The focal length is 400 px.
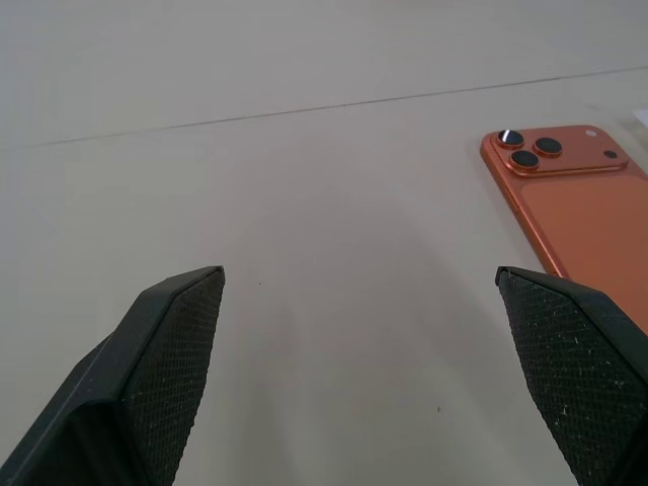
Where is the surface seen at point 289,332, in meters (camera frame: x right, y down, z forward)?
(-0.013, 0.032, 0.147)

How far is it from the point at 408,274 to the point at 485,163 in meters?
0.098

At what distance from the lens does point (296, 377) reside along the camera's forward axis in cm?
13.5

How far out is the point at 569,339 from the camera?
72 mm

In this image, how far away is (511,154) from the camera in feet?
0.703

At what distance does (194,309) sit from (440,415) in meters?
0.081

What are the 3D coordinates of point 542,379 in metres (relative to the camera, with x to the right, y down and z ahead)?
(0.044, 0.027, 0.080)

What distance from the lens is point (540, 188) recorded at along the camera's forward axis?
0.684ft

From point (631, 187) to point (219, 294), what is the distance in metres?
0.213

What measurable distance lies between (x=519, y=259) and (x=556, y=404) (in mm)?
119

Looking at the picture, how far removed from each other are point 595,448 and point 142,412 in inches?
2.85

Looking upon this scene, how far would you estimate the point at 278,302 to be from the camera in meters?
0.156

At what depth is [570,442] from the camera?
7.1 cm

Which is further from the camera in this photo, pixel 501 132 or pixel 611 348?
pixel 501 132

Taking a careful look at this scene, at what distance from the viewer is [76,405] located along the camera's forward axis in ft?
0.180

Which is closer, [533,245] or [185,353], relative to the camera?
[185,353]

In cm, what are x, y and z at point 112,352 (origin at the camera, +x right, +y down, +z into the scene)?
(-3.3, 1.7, 6.1)

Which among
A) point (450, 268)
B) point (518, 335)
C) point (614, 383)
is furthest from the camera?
point (450, 268)

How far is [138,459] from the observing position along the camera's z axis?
60 millimetres

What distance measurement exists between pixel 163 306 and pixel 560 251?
0.568 ft

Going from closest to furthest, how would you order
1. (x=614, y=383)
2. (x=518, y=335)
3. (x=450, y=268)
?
(x=614, y=383) < (x=518, y=335) < (x=450, y=268)

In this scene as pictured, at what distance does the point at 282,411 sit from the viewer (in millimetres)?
127

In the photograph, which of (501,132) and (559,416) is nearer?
(559,416)
